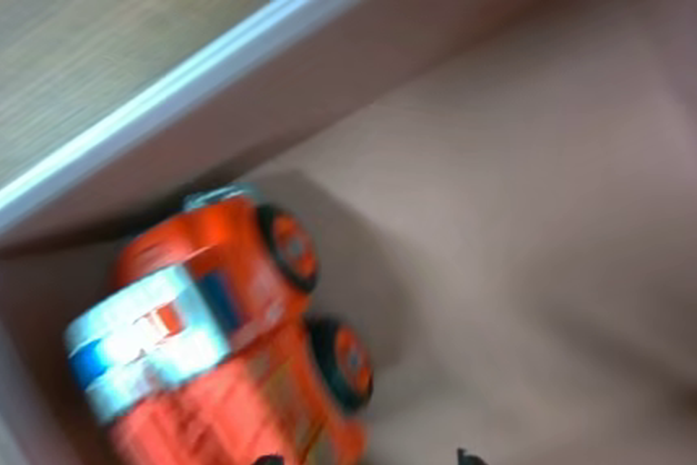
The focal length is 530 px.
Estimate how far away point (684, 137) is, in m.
0.164
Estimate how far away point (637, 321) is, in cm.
17.8
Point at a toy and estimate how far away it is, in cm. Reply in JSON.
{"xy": [228, 381], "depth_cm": 14.1}
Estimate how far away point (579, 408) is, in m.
0.188
